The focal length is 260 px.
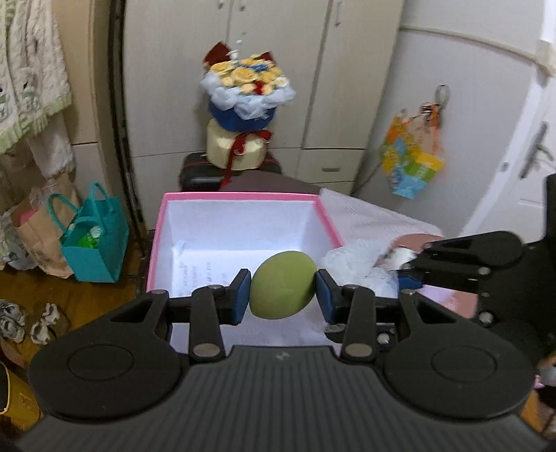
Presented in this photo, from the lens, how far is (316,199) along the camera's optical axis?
0.349 metres

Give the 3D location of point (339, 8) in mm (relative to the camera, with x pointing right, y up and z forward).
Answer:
(214, 751, 708)

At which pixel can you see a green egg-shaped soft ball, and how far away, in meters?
[283,284], 0.139 meters

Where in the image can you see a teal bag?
[93, 243]

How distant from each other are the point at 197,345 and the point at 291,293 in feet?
0.270

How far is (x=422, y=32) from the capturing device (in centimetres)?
73.3

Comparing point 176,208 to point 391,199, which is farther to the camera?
point 391,199

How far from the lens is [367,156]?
1.223 m

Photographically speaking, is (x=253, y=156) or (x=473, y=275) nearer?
(x=473, y=275)

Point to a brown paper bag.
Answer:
[35,236]

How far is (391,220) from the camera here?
53.4cm

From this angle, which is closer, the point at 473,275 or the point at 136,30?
the point at 473,275

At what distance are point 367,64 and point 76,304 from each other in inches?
63.15

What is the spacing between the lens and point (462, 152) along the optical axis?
0.672 meters

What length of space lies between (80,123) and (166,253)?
906 millimetres

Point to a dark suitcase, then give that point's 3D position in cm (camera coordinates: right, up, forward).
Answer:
(195, 170), at (-27.8, 14.2, 80.7)

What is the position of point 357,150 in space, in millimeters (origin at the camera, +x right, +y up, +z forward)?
(366, 305, 1180)

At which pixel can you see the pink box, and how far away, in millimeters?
(240, 197), 326 millimeters

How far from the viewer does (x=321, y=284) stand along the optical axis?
13.2cm

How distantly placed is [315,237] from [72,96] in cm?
102.6

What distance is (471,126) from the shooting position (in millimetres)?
621

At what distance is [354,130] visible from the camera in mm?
1096

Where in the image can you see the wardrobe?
(312, 87)
